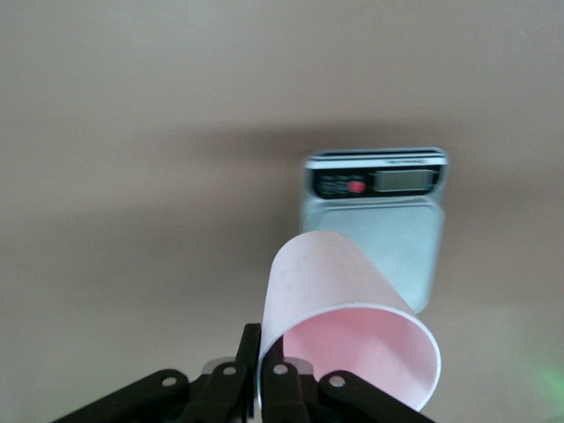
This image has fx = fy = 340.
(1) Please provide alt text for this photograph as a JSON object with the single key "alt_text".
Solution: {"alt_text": "A black gripper at a tilted pink cup, with a digital scale on a plain surface behind it."}
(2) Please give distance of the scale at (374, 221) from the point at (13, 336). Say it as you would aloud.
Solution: forty-three centimetres
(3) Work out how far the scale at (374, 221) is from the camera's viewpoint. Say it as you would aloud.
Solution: thirty-five centimetres
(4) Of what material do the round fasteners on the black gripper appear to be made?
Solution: Metal
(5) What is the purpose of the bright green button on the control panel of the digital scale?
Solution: The brightly coloured button on the scale's control panel is red or pinkish-red, not green, and its purpose cannot be determined from the photograph.
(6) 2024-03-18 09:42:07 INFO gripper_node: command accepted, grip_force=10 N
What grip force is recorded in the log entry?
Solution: 10 N
